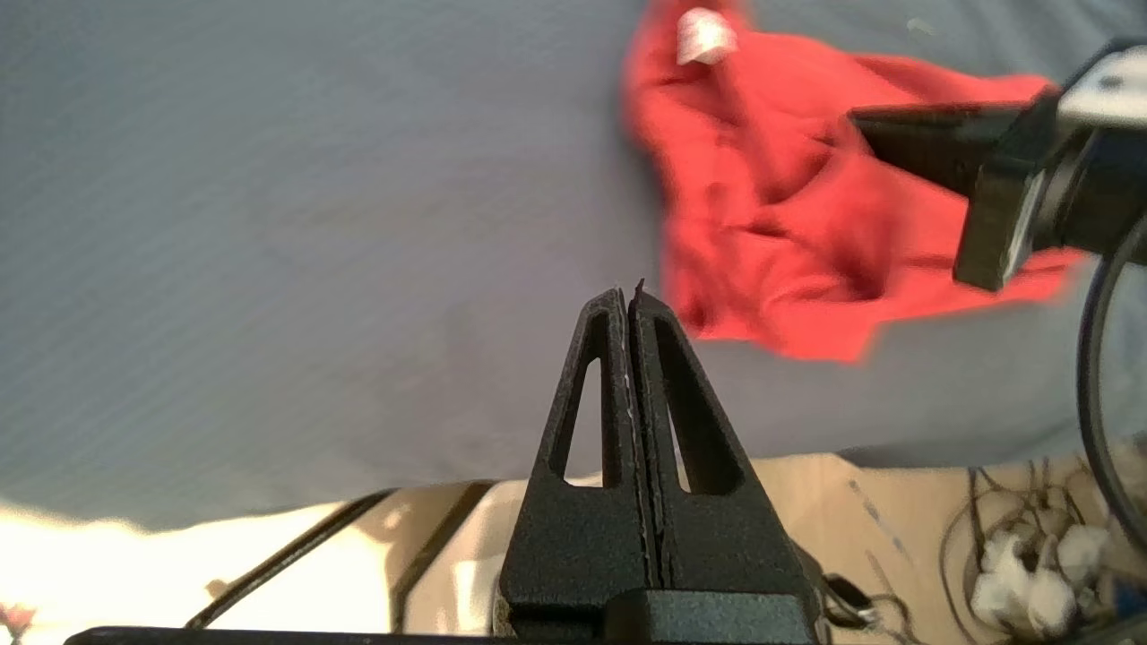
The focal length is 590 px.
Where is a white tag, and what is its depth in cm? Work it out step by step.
Pixel: (706, 38)
Opposite edges: (678, 36), (735, 36)
Size in the image = 735 − 678 = 57 px
Physical size ≈ 2.6 cm
Depth = focal length × physical size ÷ size in the image = 590 × 2.6 ÷ 57 = 26.9 cm
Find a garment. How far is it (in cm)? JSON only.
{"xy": [814, 234], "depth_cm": 26.9}
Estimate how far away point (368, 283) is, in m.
0.263
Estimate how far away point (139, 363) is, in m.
0.239
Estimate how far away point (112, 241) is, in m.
0.231
